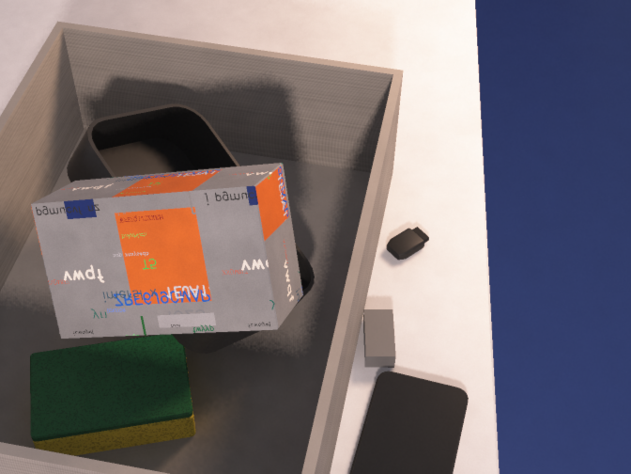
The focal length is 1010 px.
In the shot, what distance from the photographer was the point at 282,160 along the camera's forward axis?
3.059ft

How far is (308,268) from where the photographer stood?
2.616ft

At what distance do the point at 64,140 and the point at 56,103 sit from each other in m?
0.042

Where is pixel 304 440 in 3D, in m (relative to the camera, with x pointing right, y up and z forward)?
(-0.008, -0.149, 0.741)

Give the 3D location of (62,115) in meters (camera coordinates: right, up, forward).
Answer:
(-0.223, 0.107, 0.898)

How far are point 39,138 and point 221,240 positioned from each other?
0.970 feet

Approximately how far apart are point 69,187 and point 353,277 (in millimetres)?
203

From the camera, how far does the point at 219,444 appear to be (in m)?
0.738

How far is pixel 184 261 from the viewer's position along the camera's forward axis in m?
0.645

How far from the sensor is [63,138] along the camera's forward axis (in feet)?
2.983

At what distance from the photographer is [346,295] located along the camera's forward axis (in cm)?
68.2

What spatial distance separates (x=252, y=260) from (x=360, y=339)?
0.199 metres

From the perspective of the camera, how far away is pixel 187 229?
63.7 centimetres

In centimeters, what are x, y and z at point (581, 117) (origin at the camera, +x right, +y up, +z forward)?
(62.5, 28.1, 237.0)

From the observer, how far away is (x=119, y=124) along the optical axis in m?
0.795

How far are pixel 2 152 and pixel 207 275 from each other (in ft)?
0.804

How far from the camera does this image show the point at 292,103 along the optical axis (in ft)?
2.889
